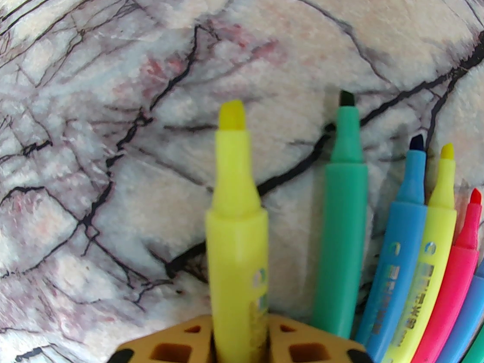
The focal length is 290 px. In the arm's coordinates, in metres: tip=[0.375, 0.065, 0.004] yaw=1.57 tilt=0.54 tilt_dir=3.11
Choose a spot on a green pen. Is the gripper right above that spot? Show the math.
Green pen: at (343, 204)
Spot straight below the gripper: (248, 304)
Offset right in the image ≈ 0.029 m
Offset up in the image ≈ 0.035 m
Image right, in the arm's axes = (cos(yaw), sin(yaw)) = (cos(1.57), sin(1.57)) = (0.001, 1.000)
Image up, in the arm's axes = (-sin(yaw), cos(yaw)) = (-1.000, 0.001)
Move = offset right × image right + offset up × image up = 0.029 × (0.001, 1.000) + 0.035 × (-1.000, 0.001) = (-0.035, 0.029) m
Target = tip + move = (0.375, 0.065) + (-0.035, 0.029) = (0.340, 0.094) m
Distance to move = √((-0.035)² + 0.029²) = 0.045 m
Lined up (within 0.02 m)? 0.045 ≥ 0.02, so no
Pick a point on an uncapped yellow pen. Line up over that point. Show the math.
Uncapped yellow pen: at (235, 214)
Spot straight below the gripper: (248, 304)
Offset right in the image ≈ -0.004 m
Offset up in the image ≈ 0.035 m
Image right, in the arm's axes = (cos(yaw), sin(yaw)) = (cos(1.57), sin(1.57)) = (0.001, 1.000)
Image up, in the arm's axes = (-sin(yaw), cos(yaw)) = (-1.000, 0.001)
Move = offset right × image right + offset up × image up = -0.004 × (0.001, 1.000) + 0.035 × (-1.000, 0.001) = (-0.035, -0.004) m
Target = tip + move = (0.375, 0.065) + (-0.035, -0.004) = (0.340, 0.061) m
Distance to move = √((-0.035)² + (-0.004)²) = 0.035 m
Already lined up (within 0.02 m)? 0.035 ≥ 0.02, so no
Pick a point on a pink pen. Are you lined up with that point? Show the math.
Pink pen: at (461, 260)
Spot straight below the gripper: (248, 304)
Offset right in the image ≈ 0.086 m
Offset up in the image ≈ 0.007 m
Image right, in the arm's axes = (cos(yaw), sin(yaw)) = (cos(1.57), sin(1.57)) = (0.001, 1.000)
Image up, in the arm's axes = (-sin(yaw), cos(yaw)) = (-1.000, 0.001)
Move = offset right × image right + offset up × image up = 0.086 × (0.001, 1.000) + 0.007 × (-1.000, 0.001) = (-0.007, 0.086) m
Target = tip + move = (0.375, 0.065) + (-0.007, 0.086) = (0.368, 0.151) m
Distance to move = √((-0.007)² + 0.086²) = 0.086 m
Lined up (within 0.02 m)? 0.086 ≥ 0.02, so no
